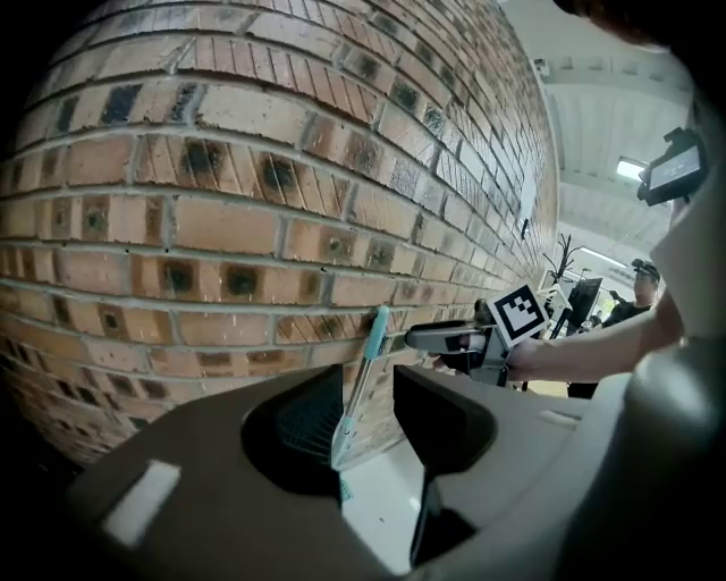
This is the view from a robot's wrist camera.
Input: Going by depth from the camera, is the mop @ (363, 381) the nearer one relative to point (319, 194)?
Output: no
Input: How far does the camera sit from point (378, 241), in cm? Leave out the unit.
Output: 24.4
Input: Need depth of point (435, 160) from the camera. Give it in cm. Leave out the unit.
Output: 23.6
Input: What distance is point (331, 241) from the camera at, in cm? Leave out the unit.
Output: 20.8
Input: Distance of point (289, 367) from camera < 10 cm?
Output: no
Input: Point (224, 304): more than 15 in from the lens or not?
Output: no
